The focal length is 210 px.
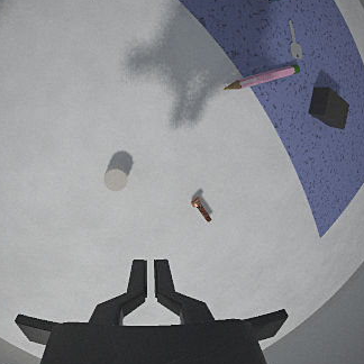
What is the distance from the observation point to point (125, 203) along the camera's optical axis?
0.209 meters

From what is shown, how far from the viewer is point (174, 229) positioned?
23.5cm

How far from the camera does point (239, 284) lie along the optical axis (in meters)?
0.307

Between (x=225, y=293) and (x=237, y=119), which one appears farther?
(x=225, y=293)

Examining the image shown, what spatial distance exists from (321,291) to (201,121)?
21.99 inches

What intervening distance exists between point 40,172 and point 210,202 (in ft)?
0.601

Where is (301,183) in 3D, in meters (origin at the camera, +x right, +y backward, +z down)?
(0.166, -0.262, 0.004)

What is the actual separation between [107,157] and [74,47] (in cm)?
10.9

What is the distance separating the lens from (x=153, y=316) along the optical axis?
28.9 centimetres

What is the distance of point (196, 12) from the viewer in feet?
0.517

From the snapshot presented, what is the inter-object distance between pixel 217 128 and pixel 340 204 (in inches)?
11.51

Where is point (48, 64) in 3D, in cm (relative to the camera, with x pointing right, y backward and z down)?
(-11.7, -14.3, -10.6)

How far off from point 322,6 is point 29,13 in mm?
365

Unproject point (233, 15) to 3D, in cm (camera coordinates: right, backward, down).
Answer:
(5.9, -16.6, -16.7)

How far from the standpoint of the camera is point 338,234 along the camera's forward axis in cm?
34.9

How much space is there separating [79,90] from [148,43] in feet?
0.251

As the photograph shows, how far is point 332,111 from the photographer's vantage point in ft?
0.662

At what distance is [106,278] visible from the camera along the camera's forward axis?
239 millimetres

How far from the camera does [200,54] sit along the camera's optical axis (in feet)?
0.577
